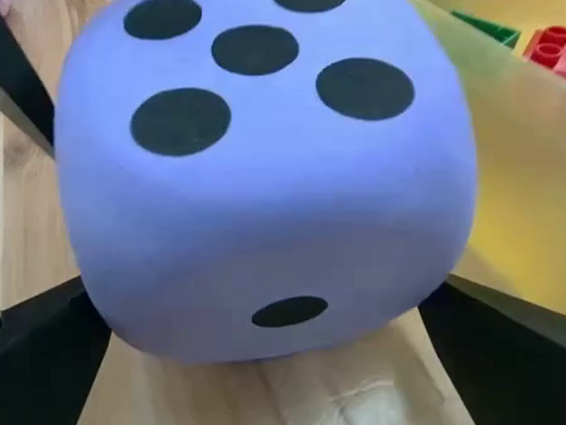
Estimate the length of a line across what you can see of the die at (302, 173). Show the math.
Actual size ≈ 7.5 cm
Edge pixels: (59, 173), (475, 173)
Size in the image = 475 - 59 = 416 px
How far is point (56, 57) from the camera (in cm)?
25.0
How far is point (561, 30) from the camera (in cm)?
16.9
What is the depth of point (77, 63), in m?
0.081
